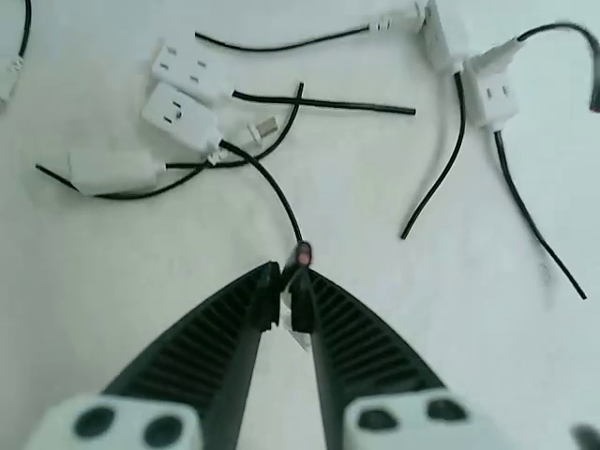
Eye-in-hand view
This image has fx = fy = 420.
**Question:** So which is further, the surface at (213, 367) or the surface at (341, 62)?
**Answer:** Between the surface at (213, 367) and the surface at (341, 62), the object deeper in the scene is the surface at (341, 62).

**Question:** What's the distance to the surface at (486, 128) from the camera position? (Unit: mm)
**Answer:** The distance from the camera to the surface at (486, 128) comes out to 322 millimetres.

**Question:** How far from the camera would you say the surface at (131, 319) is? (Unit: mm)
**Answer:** Relative to the camera, the surface at (131, 319) sits at a depth of 286 millimetres.

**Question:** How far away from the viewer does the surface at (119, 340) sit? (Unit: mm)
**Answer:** The range from the camera to the surface at (119, 340) is 284 millimetres.

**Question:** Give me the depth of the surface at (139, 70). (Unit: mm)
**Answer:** The range from the camera to the surface at (139, 70) is 313 millimetres.

